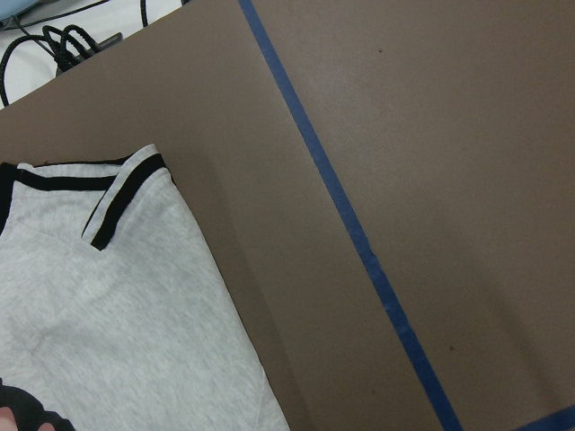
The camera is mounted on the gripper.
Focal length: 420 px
Between the surface at (22,84) and the surface at (266,294), the more distant from the lens is the surface at (22,84).
In this image, the depth of the surface at (551,158) is roughly 27 cm.
Along the camera's viewing axis, the surface at (432,243) is 27 cm out.
Measured from the camera, the surface at (307,197) is 30 cm away.
The Euclidean distance from the surface at (456,130) to the surface at (22,84) measures 54 cm.
The picture puts the surface at (496,177) at a depth of 27 cm.
The camera sees the surface at (456,130) at a depth of 29 cm.
